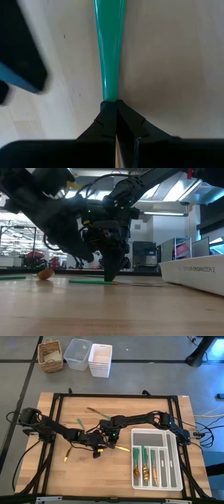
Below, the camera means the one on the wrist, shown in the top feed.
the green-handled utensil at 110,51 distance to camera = 92 mm
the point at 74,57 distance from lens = 106 mm
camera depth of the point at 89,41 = 98 mm
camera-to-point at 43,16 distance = 105 mm
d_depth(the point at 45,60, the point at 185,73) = 32 mm
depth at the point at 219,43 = 75 mm
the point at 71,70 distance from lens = 110 mm
